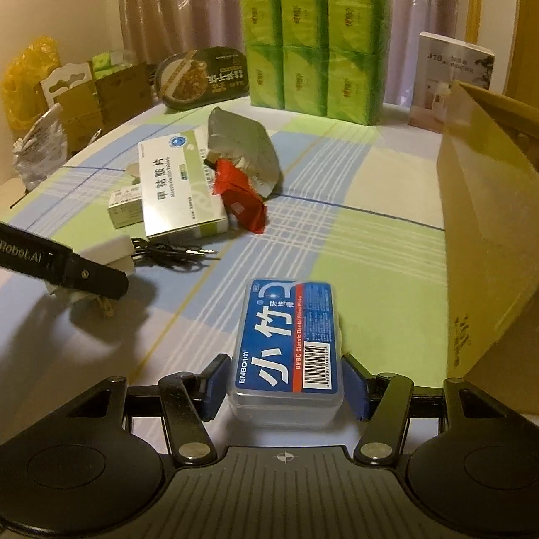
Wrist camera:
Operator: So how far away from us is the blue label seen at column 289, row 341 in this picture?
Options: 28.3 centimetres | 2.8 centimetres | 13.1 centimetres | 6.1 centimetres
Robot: 13.1 centimetres
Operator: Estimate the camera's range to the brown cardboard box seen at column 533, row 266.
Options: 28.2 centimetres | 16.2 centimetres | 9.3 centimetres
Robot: 9.3 centimetres
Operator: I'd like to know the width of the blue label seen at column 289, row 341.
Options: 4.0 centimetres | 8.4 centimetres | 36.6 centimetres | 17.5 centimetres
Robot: 4.0 centimetres
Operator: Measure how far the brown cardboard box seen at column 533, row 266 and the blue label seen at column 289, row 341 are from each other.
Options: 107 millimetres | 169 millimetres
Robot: 107 millimetres
